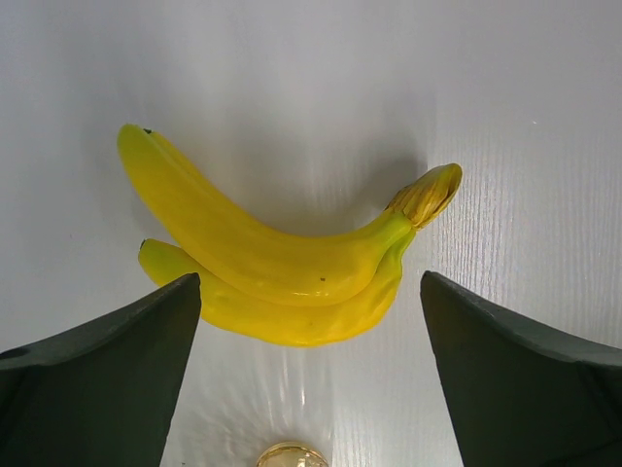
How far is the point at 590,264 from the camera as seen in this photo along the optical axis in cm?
26.1

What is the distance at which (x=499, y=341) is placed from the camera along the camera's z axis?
8.7 cm

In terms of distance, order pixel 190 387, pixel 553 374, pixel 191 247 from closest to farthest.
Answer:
pixel 553 374 → pixel 191 247 → pixel 190 387

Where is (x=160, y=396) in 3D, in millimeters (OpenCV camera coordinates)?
(-45, 47, 112)

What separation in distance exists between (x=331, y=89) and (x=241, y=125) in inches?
2.45

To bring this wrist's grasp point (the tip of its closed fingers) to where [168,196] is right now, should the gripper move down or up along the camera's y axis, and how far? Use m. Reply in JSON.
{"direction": "up", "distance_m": 0.038}

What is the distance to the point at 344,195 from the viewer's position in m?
0.253

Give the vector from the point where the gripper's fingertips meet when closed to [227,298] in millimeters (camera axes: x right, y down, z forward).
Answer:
(-46, 17, 62)

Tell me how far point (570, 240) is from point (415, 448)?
0.627 feet

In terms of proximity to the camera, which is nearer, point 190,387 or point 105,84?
point 105,84

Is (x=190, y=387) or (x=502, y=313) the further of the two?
(x=190, y=387)

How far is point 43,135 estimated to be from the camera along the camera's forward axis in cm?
24.8

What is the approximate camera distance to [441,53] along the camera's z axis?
9.22 inches

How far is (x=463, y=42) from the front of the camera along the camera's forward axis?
0.764ft

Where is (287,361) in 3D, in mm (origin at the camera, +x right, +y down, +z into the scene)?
(-20, 92, 279)

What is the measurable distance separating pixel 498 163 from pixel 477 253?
6.1 centimetres

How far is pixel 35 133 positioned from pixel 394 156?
23.6 centimetres

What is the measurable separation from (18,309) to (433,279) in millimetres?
295

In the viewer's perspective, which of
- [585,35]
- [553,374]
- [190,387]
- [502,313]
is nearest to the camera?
[553,374]

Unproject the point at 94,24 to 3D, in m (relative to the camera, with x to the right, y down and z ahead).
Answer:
(-0.136, -0.131, 0.233)

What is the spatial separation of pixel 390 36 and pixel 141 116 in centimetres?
16.6

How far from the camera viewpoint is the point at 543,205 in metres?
0.253

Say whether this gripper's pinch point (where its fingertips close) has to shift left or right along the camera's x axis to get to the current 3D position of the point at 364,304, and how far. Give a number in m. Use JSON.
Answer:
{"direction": "right", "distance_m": 0.031}

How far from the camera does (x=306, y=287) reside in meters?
0.195

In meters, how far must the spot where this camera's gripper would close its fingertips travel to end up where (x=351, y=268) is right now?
0.055

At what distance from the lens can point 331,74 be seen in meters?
0.238

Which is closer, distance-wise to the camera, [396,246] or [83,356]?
[83,356]
